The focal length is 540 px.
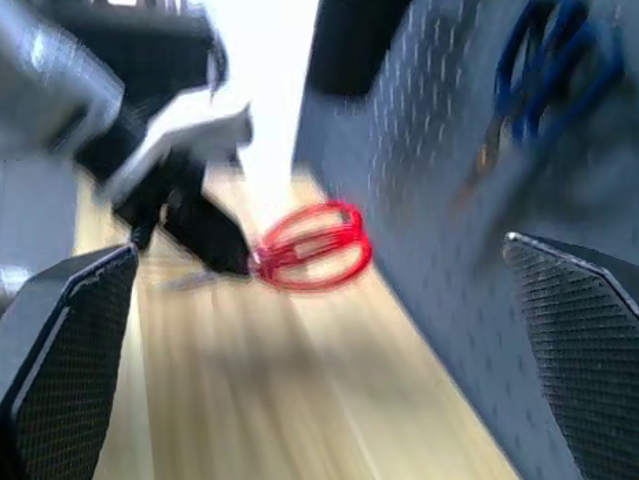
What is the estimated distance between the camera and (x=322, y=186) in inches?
29.37

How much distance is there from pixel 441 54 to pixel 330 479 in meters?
0.338

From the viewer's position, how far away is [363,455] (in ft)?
1.251

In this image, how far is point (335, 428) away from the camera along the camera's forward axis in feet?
1.298

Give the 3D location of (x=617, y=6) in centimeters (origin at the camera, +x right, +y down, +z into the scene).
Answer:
(16.3, -12.9, 30.7)

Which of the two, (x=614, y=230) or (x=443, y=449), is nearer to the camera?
(x=614, y=230)

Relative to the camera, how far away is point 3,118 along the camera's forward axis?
30.3cm

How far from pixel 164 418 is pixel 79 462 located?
0.319 metres

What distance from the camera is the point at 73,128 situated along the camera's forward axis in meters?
0.324

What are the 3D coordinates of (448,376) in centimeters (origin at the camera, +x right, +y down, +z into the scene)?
(11.3, 12.0, 49.5)

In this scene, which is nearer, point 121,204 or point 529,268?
point 529,268

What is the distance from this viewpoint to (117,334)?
3.57 inches

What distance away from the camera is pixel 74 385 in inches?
2.79

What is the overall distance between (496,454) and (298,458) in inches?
5.86

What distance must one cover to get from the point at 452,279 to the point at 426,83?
172 mm

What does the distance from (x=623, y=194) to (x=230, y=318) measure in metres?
0.305

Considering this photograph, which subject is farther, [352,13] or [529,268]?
[352,13]

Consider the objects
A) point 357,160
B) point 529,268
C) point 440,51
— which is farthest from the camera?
point 357,160

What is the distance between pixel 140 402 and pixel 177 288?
5.06 inches

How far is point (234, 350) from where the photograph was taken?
0.439 m

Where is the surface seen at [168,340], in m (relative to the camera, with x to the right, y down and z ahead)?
(-0.122, 0.080, 0.431)

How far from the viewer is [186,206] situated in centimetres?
39.3

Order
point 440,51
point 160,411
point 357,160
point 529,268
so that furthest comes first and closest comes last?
point 357,160, point 440,51, point 160,411, point 529,268
